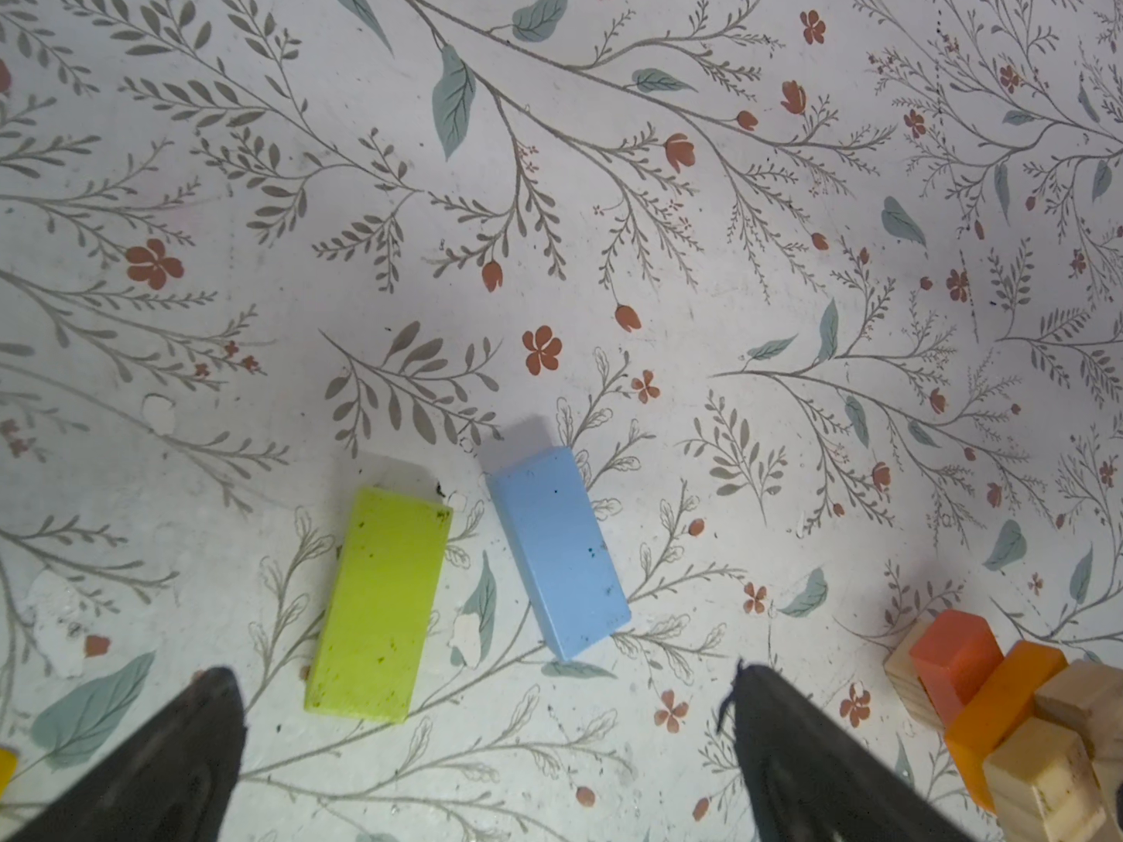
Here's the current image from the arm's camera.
Would you say the green block seen at (x=364, y=670) is narrower than 1 cm? True or false? -> false
Is the light blue block seen at (x=540, y=496) narrower than a width of 2 cm? True or false? -> false
From the camera's view, to reach the orange block seen at (x=999, y=709), which way must the light blue block seen at (x=540, y=496) travel horizontally? -> right
The plain tan block seen at (x=1087, y=699): which way does the green block seen at (x=364, y=670) have to move to get there, right or left? -> right
If the robot picked up the plain tan block seen at (x=1087, y=699), which way would it have to carry it in the image to reach the light blue block seen at (x=540, y=496), down or up? -> up
On the screen, to get to the light blue block seen at (x=540, y=496), which vertical direction does the orange block seen at (x=999, y=709) need to take? -> up
